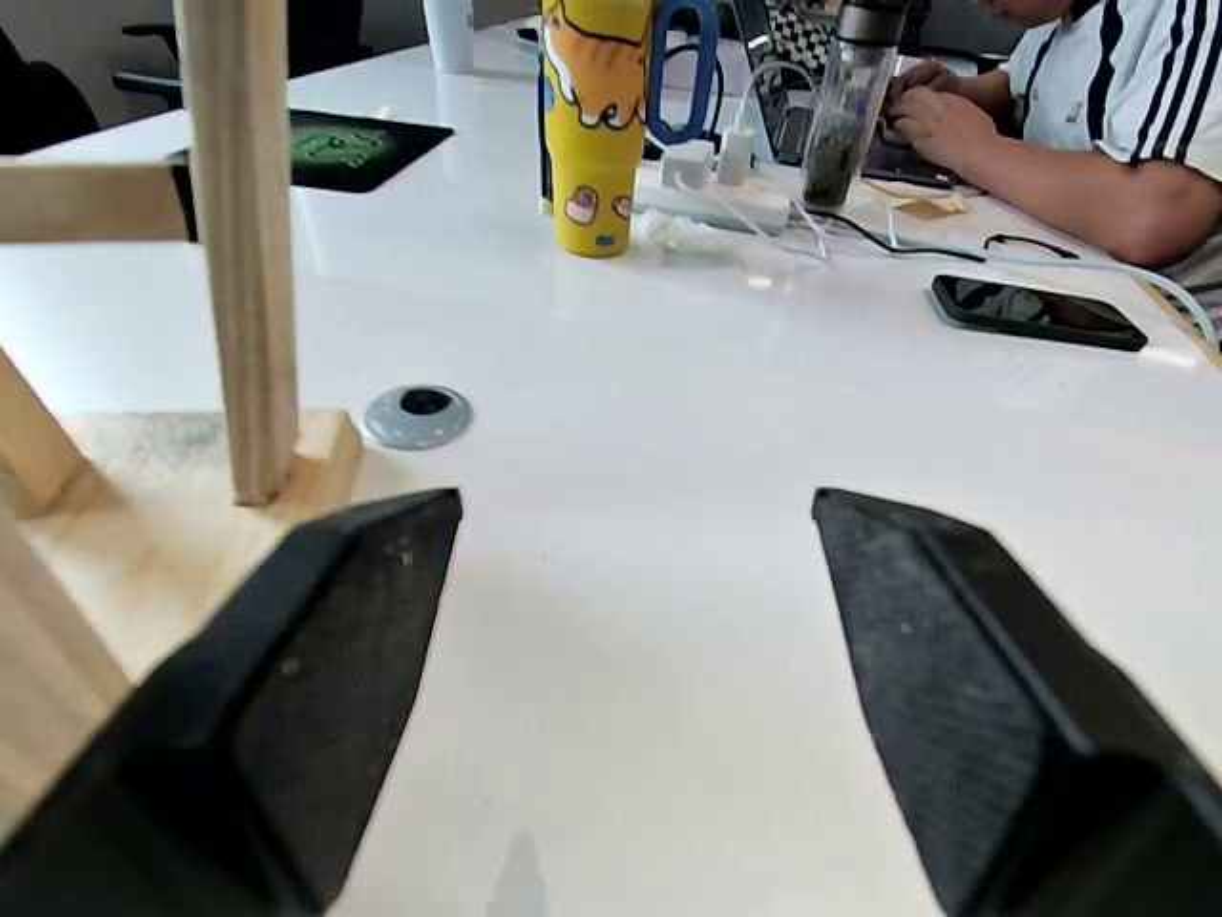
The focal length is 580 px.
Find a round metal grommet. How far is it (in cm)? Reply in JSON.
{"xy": [413, 419], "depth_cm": 33.2}
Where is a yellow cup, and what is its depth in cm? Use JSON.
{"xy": [600, 75], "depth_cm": 43.5}
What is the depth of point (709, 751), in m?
0.209
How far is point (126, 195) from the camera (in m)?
0.193
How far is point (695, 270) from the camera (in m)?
0.530
